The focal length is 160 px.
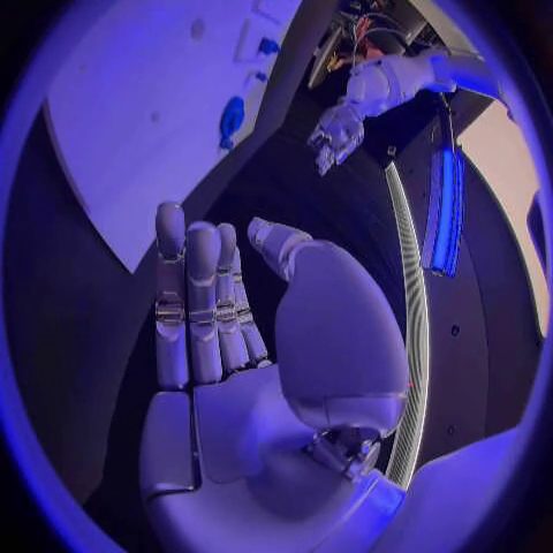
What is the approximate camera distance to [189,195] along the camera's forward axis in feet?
0.807

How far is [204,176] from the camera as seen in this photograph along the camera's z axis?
0.264m

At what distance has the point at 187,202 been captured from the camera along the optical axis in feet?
0.823
